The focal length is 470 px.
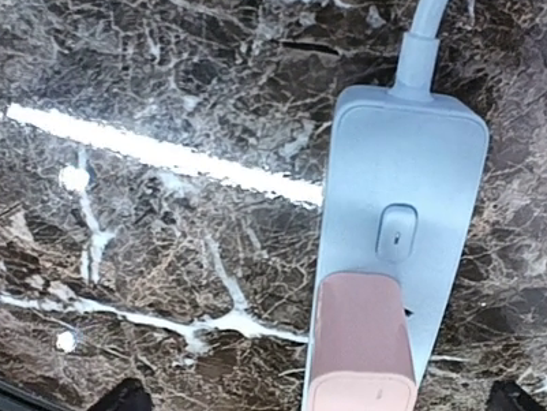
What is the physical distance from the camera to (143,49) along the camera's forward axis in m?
0.144

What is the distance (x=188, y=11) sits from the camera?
0.448 ft

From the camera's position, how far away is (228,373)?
0.687 feet

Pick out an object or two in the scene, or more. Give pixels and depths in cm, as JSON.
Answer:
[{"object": "grey-blue power strip", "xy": [407, 157], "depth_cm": 12.3}, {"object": "pink plug", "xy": [359, 367], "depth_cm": 10.7}]

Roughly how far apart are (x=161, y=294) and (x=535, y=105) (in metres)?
0.161

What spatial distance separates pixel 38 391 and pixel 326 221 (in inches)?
8.60

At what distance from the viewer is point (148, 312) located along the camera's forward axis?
197mm

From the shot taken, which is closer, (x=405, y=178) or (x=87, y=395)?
(x=405, y=178)

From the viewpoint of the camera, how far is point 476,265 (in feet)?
0.550

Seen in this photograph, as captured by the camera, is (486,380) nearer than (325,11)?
No

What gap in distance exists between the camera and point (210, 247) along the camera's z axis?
177 millimetres

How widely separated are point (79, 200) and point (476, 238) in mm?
153

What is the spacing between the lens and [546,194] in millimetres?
150

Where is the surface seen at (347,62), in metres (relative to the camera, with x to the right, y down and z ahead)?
(0.022, -0.044, 0.138)

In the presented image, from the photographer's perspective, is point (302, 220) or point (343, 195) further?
point (302, 220)

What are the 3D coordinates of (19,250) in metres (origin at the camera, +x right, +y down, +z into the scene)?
(-0.115, 0.022, 0.192)

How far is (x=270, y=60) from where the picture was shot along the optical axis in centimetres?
14.1

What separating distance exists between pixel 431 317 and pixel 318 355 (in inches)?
2.02
